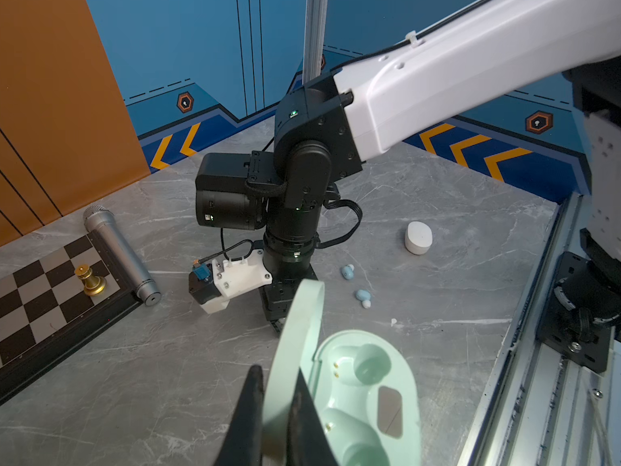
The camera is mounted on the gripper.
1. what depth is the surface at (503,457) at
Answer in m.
Close to 0.335 metres.
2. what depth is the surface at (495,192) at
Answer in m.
Close to 0.646 metres.
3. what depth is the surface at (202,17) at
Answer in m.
Close to 0.554 metres.
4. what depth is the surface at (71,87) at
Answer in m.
Close to 0.426 metres.
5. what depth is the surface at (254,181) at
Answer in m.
Close to 0.241 metres.
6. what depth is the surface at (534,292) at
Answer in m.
Close to 0.482 metres.
